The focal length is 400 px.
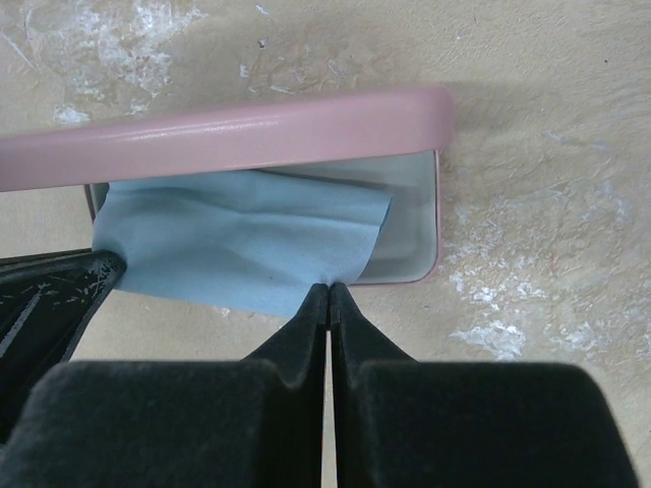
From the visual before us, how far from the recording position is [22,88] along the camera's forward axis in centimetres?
19.5

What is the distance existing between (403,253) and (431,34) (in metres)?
0.092

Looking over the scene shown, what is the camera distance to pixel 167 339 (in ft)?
0.727

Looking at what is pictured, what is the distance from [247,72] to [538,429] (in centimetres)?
18.0

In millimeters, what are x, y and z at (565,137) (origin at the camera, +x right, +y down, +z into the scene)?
(95, -46, 161)

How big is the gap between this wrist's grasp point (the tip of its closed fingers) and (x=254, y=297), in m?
0.037

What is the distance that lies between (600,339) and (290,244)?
0.486ft

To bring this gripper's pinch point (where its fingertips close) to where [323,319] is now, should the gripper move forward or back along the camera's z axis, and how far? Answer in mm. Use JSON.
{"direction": "back", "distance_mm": 43}

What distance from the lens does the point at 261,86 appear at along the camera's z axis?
0.176m

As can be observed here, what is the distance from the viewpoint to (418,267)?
0.605 ft

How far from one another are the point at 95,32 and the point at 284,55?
0.298 feet

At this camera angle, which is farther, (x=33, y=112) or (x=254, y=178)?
(x=33, y=112)

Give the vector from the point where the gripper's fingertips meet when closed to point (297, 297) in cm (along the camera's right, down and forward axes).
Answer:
(-1.3, 0.3, 1.1)

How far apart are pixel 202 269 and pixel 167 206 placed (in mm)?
33

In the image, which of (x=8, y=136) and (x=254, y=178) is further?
(x=254, y=178)

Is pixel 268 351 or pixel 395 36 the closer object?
pixel 268 351

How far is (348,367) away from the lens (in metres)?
0.073

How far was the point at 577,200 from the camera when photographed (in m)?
0.167

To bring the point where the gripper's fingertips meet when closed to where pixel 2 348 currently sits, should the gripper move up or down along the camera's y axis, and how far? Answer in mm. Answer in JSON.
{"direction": "down", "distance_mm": 19}

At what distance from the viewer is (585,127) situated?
159mm

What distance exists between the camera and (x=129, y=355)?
229 millimetres

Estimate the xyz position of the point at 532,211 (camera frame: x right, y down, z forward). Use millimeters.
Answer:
(87, -16, 172)

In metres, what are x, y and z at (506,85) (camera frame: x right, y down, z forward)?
(0.070, -0.066, 0.160)

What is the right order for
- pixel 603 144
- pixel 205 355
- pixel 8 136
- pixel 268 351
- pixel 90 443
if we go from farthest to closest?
pixel 205 355 → pixel 603 144 → pixel 8 136 → pixel 268 351 → pixel 90 443

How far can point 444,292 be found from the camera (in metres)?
0.188

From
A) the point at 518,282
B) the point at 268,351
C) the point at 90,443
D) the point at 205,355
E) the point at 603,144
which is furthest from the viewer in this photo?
the point at 205,355

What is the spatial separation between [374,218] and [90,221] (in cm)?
15.4
